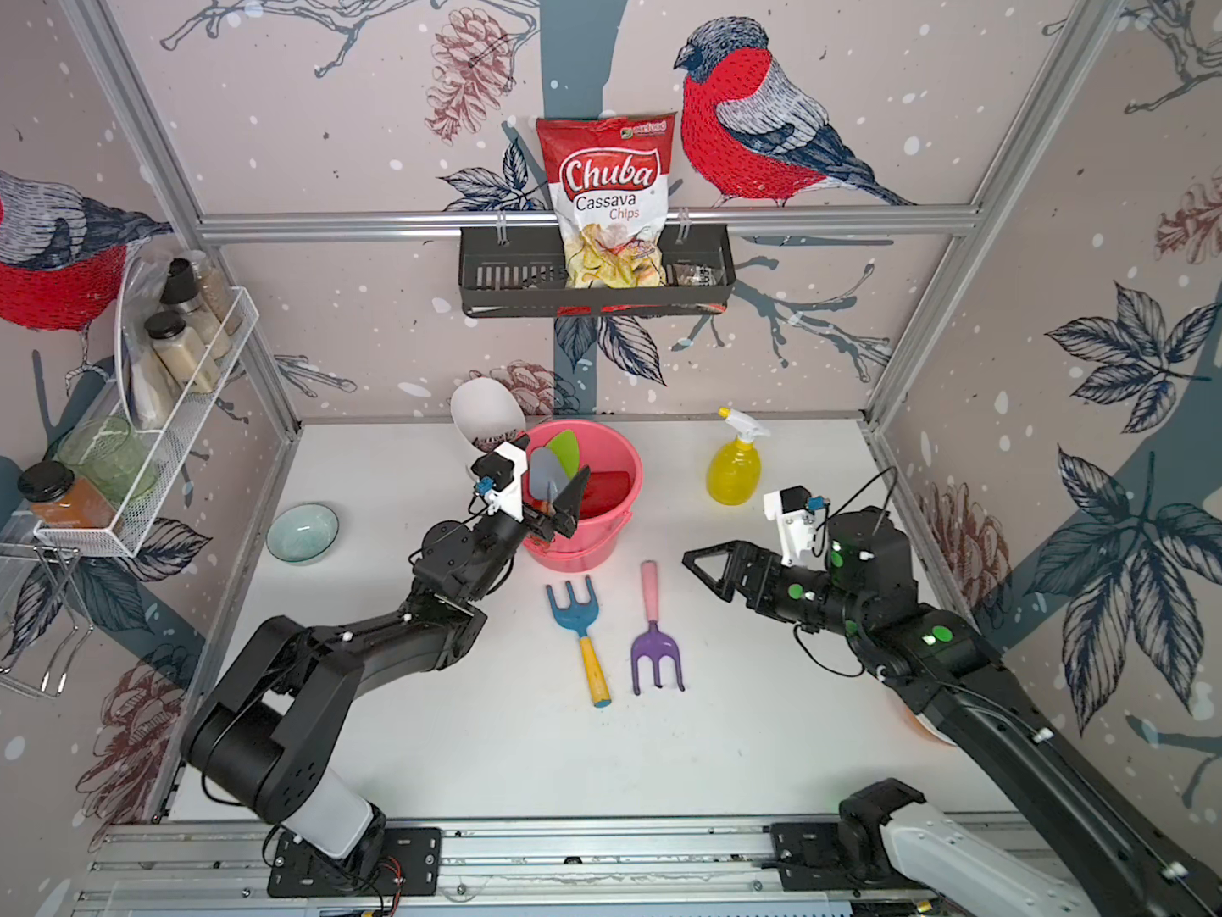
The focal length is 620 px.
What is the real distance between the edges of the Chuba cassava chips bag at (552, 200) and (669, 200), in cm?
16.1
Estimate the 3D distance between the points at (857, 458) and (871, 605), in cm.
73.4
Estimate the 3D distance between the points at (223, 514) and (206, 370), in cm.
42.6
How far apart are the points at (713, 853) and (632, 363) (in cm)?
82.2
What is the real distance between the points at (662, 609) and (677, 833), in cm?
30.4
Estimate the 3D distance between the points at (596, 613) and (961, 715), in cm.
52.7
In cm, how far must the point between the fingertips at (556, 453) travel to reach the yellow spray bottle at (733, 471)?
46.5
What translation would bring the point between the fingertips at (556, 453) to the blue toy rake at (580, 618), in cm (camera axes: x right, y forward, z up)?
3.8, 15.8, -24.6
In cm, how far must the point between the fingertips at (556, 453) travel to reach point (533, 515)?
9.9
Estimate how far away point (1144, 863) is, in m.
0.405
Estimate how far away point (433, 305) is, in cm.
110.4
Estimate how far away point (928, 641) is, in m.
0.526
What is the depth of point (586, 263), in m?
0.887
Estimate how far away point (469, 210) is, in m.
0.974
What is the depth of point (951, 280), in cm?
101.6
